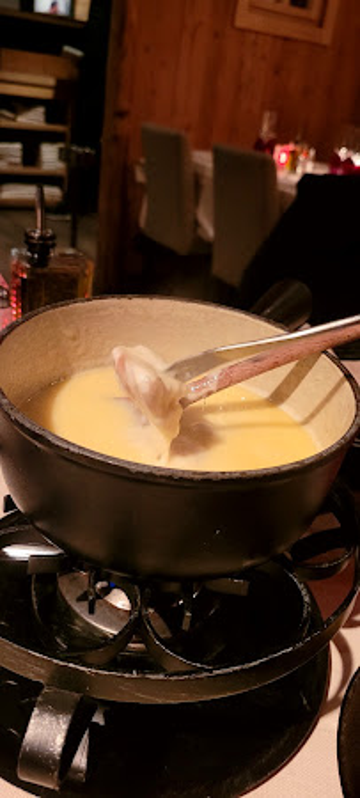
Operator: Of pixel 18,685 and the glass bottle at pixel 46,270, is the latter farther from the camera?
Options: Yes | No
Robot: Yes
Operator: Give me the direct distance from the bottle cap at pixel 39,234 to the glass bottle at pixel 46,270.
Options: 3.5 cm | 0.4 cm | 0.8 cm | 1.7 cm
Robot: 3.5 cm
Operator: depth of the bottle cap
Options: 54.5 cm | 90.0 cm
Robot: 90.0 cm
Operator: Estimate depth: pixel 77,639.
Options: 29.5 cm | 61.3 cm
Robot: 61.3 cm
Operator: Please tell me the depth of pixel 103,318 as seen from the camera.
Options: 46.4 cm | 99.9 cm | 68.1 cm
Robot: 68.1 cm
